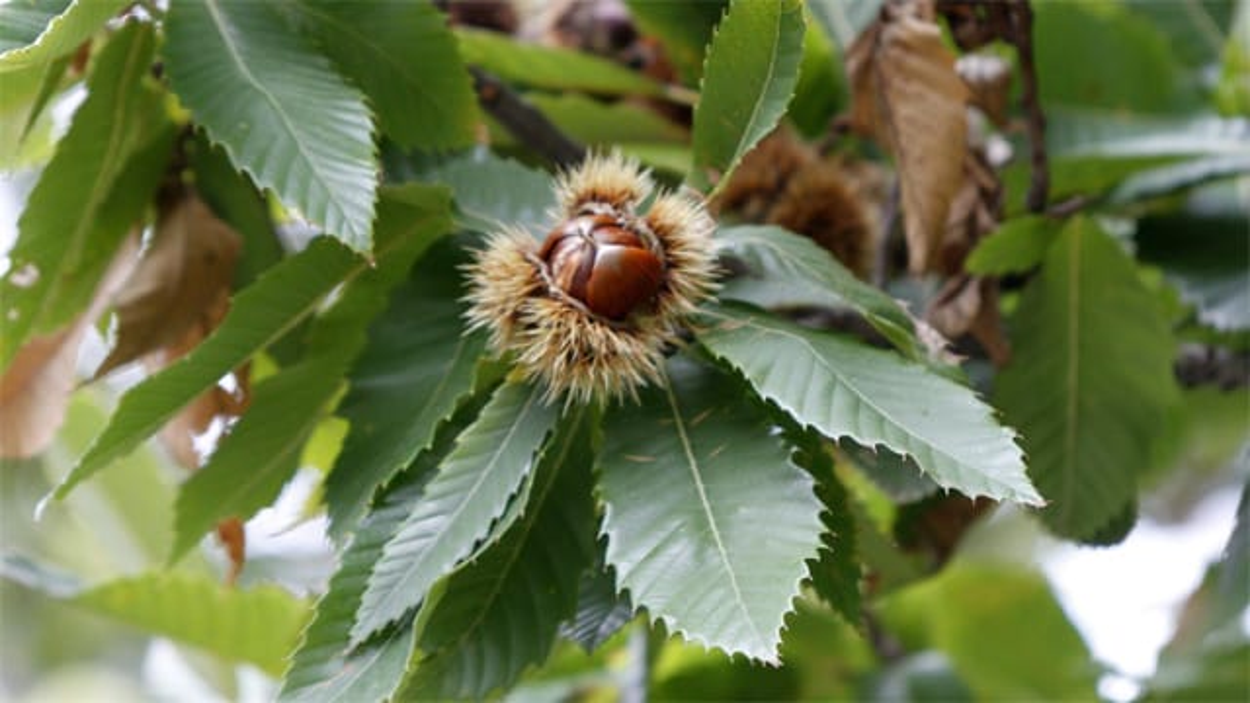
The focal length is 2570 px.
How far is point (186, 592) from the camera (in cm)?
86.3
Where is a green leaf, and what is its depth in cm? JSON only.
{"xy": [309, 379], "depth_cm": 70.6}
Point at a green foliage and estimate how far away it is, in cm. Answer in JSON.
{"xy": [872, 401], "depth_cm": 61.7}
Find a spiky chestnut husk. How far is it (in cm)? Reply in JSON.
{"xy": [579, 311], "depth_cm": 64.2}
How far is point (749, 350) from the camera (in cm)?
63.6
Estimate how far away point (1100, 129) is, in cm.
94.0
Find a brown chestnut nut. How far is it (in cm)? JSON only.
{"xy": [602, 264], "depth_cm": 64.1}
